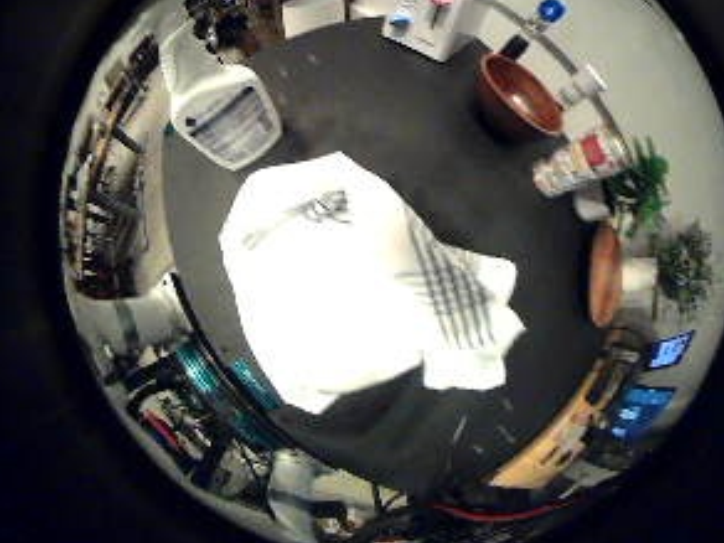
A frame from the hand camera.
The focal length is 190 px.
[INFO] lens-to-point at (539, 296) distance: 0.24 metres
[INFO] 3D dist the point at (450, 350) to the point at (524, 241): 0.21 metres
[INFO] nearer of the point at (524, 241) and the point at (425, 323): the point at (425, 323)
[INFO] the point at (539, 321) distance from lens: 0.24 metres
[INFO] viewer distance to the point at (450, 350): 0.20 metres
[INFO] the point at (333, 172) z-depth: 0.21 metres
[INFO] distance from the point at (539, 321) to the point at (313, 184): 0.42 metres
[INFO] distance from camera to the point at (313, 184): 0.21 metres
